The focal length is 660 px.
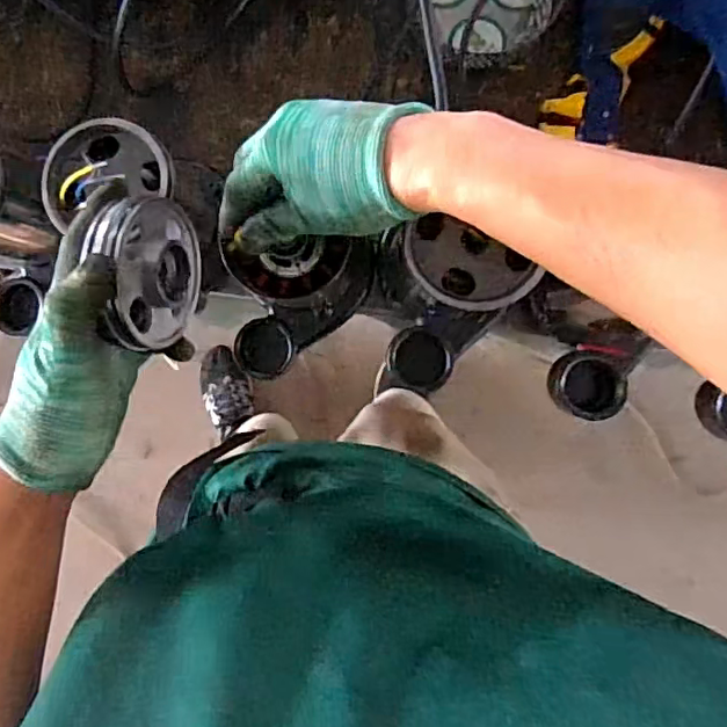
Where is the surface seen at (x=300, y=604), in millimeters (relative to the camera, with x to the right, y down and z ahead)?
(-31, 105, 310)

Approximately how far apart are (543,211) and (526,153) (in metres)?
0.030

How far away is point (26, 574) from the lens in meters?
0.341

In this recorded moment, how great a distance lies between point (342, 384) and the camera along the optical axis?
1392mm

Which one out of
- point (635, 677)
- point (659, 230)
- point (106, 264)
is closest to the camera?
point (635, 677)

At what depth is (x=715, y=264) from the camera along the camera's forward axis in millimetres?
286

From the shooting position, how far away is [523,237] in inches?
12.78

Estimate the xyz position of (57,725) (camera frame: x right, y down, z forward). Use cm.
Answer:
(-12.2, 14.0, 26.5)

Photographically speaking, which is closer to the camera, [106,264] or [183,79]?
[106,264]

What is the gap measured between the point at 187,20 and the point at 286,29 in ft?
0.335

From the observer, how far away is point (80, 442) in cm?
33.2

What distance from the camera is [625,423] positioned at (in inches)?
50.64

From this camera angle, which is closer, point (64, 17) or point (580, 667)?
point (580, 667)

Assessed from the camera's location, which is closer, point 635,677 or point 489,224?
point 635,677

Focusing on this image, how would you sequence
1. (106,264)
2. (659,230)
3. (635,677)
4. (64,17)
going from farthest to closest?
(64,17) > (106,264) > (659,230) > (635,677)

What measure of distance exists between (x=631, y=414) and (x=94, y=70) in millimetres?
1072

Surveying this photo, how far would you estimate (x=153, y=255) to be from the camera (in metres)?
0.354

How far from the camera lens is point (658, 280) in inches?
12.03

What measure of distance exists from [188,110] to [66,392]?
0.393 meters

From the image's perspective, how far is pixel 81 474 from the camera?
35.7 cm

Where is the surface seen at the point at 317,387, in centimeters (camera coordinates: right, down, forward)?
(-10.7, 4.0, 138.4)

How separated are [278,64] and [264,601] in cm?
49.0

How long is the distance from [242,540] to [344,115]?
24.1 centimetres
